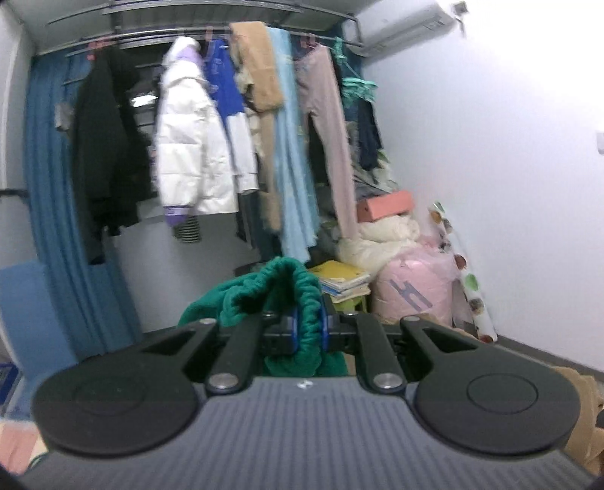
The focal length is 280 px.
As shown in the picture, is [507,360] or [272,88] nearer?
[507,360]

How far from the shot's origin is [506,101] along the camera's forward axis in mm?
1087

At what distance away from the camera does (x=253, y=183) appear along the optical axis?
1.05 metres

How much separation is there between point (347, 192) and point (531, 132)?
1049 mm

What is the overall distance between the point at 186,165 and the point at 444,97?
4.829 feet

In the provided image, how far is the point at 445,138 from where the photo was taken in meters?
1.46

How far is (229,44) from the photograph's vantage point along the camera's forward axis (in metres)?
1.00

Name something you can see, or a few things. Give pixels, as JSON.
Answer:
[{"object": "green ribbed cuff", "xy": [308, 302]}]

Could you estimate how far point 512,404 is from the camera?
39 mm

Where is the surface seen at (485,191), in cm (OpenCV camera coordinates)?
(97.7, -24.4, 129.9)

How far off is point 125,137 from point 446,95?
5.499ft

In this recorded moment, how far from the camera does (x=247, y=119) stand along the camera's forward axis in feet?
3.33

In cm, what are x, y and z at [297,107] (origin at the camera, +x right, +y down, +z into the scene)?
(-4.8, -64.0, 129.4)

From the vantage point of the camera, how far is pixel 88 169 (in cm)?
77.1

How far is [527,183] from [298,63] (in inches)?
54.04

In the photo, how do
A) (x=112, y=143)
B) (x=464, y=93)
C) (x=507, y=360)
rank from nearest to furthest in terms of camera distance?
1. (x=507, y=360)
2. (x=112, y=143)
3. (x=464, y=93)

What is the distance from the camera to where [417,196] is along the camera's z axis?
1720 mm

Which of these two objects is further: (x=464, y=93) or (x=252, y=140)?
(x=464, y=93)
